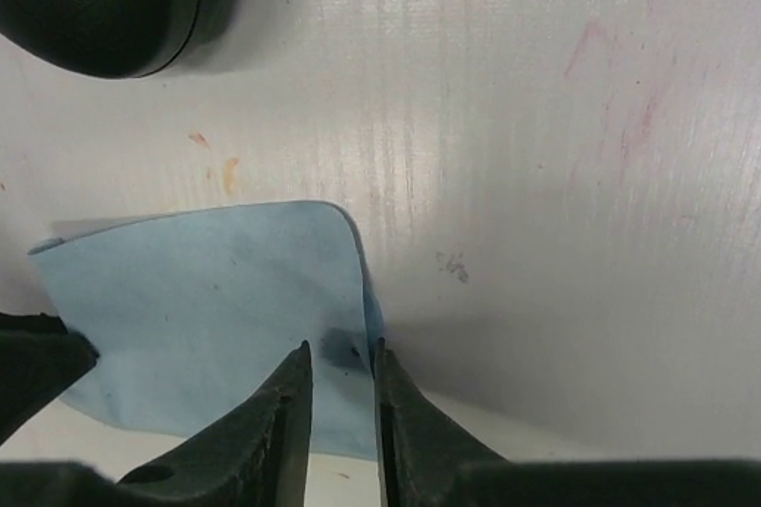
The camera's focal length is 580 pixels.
the light-blue cloth at pixel (190, 302) distance (gripper tips) = 5 cm.
